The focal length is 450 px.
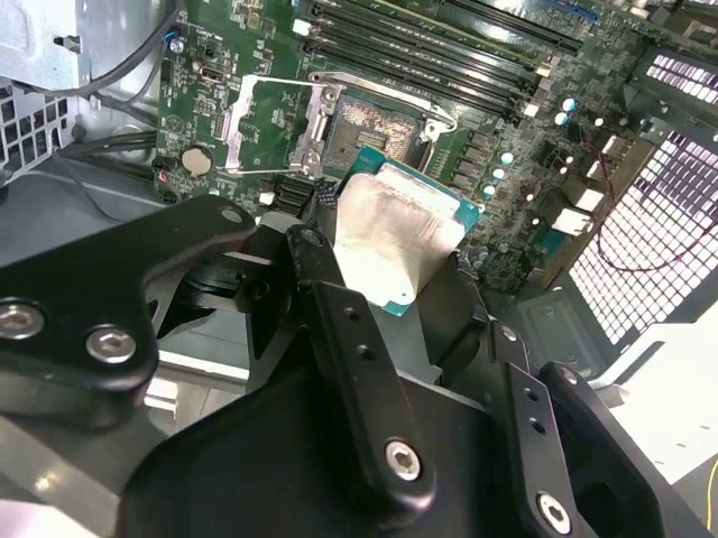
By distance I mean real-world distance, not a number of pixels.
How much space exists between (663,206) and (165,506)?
290 millimetres

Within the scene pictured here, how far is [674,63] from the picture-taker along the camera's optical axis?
24.4 cm

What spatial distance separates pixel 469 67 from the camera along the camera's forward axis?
0.907ft

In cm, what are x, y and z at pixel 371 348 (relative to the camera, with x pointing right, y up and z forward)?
(0.3, -1.5, 8.0)

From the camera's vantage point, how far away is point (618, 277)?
0.898ft

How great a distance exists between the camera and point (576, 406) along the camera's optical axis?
0.343 feet

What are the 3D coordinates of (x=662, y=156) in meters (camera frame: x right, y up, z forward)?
(0.184, 0.067, 0.264)

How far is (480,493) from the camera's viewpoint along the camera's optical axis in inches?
2.77

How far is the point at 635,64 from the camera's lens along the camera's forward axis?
0.275m

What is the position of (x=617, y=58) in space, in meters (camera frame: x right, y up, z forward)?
(0.162, 0.130, 0.274)

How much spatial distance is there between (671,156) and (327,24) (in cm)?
21.7

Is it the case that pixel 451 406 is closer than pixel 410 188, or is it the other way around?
pixel 451 406

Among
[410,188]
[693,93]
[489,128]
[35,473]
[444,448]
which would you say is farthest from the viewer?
[489,128]

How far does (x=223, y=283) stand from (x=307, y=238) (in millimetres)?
23

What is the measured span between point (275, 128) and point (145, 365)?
10.49 inches

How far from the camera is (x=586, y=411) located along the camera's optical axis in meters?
0.103

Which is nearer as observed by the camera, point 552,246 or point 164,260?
point 164,260

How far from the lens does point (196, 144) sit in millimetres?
311

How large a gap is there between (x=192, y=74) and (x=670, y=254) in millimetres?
304

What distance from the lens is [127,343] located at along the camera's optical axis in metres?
0.063

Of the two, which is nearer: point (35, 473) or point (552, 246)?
point (35, 473)

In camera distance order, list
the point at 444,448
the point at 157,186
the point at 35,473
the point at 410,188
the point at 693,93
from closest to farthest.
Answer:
the point at 35,473
the point at 444,448
the point at 410,188
the point at 693,93
the point at 157,186

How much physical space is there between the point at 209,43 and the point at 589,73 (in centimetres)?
23.9
